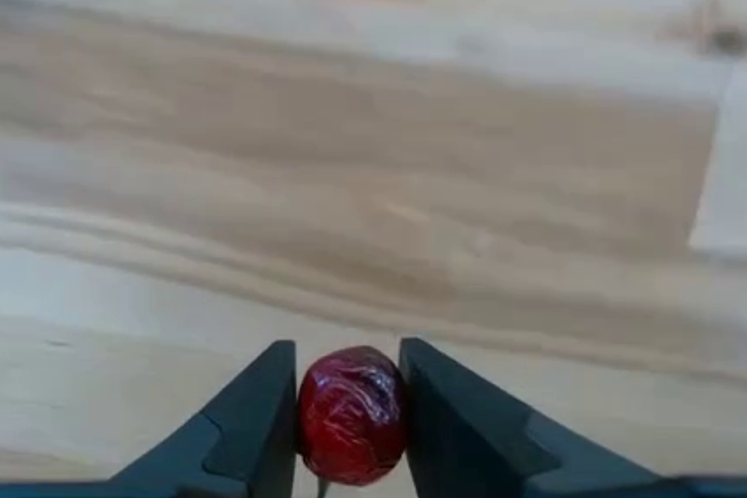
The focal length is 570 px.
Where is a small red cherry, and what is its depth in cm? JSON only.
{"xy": [353, 414], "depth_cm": 8.8}
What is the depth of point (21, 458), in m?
0.149
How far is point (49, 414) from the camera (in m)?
0.148
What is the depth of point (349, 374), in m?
0.092
